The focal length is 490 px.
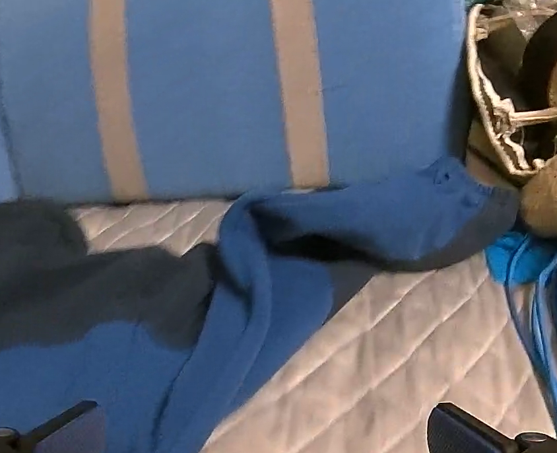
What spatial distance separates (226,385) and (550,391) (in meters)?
0.244

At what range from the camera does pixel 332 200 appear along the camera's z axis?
38.7 cm

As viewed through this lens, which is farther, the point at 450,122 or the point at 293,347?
the point at 450,122

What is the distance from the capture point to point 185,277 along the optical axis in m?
0.410

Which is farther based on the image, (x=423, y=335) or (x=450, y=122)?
(x=450, y=122)

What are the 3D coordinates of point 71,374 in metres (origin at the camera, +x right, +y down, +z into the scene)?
(-0.170, 0.118, 0.366)

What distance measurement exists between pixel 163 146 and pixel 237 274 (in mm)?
245

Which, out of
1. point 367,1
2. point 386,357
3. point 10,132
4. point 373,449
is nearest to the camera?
point 373,449

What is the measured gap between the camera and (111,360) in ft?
1.230

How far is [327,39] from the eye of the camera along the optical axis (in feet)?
1.662

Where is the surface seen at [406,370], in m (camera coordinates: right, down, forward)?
(0.098, 0.108, 0.357)

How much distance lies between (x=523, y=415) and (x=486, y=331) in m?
0.085

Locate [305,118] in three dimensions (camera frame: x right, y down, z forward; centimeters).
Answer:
(3.0, -12.0, 53.9)

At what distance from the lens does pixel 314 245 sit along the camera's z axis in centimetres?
41.2

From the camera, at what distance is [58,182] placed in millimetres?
604

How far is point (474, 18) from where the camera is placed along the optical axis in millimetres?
499

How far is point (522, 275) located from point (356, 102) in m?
0.251

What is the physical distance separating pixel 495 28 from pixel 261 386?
452mm

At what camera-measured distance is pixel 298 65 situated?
1.701 ft

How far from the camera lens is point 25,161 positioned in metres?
0.602

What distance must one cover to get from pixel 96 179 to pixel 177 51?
0.192 metres

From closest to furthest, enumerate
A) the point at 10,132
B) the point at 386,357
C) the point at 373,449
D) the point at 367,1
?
the point at 373,449
the point at 386,357
the point at 367,1
the point at 10,132

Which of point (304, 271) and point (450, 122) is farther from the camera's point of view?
point (450, 122)
